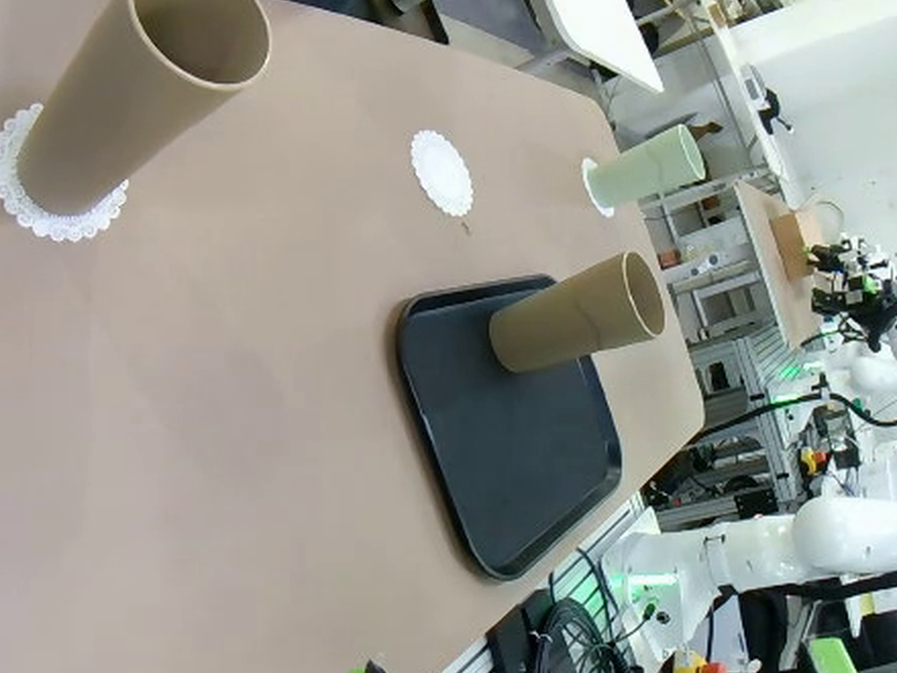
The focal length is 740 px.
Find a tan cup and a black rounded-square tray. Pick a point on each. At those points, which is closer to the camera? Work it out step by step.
Tan cup: pixel (168, 82), depth ≈ 26.8 cm
Black rounded-square tray: pixel (524, 451), depth ≈ 73.5 cm
Comparison: 26.8 < 73.5
Closer: tan cup
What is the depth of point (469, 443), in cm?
65.9
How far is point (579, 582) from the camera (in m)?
1.072
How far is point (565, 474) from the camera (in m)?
0.793
